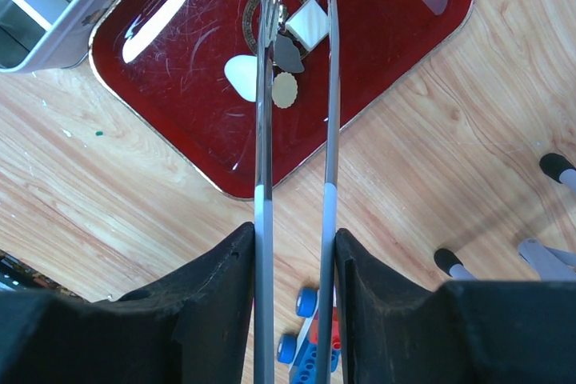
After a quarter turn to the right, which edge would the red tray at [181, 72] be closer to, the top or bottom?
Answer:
top
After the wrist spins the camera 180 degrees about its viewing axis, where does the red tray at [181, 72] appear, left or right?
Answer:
right
